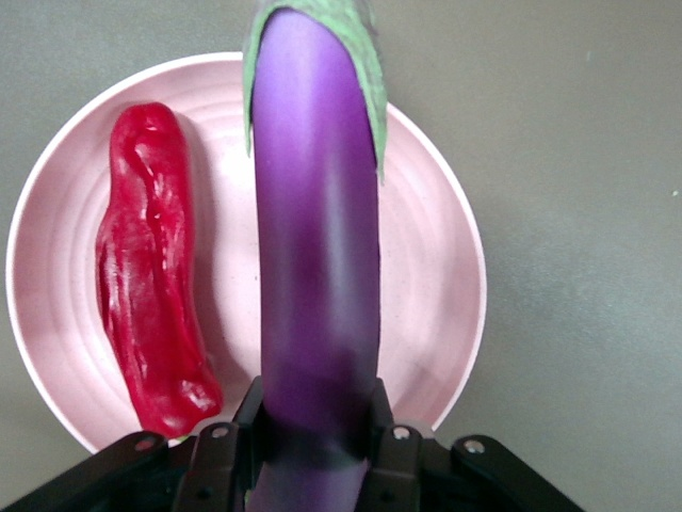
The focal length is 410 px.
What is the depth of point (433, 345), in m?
0.194
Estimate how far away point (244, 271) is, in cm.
19.0
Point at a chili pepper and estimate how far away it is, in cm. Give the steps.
Pixel: (145, 235)
Opposite edges: (127, 109), (172, 438)
Size in the image = sqrt((172 - 127)**2 + (438 - 109)**2) = 332 px
Actual size ~ 13.1 cm
Distance from the camera = focal length * actual size / size in the image = 410 * 13.1 / 332 = 16.2 cm
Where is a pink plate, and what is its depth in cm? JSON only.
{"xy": [432, 253], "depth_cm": 18.6}
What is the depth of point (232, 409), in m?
0.202
